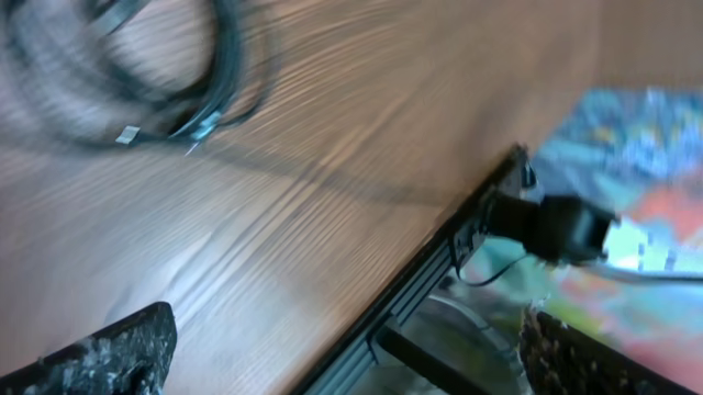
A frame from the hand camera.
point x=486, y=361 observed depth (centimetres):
150
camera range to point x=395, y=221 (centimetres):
42
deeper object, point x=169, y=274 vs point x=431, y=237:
point x=431, y=237
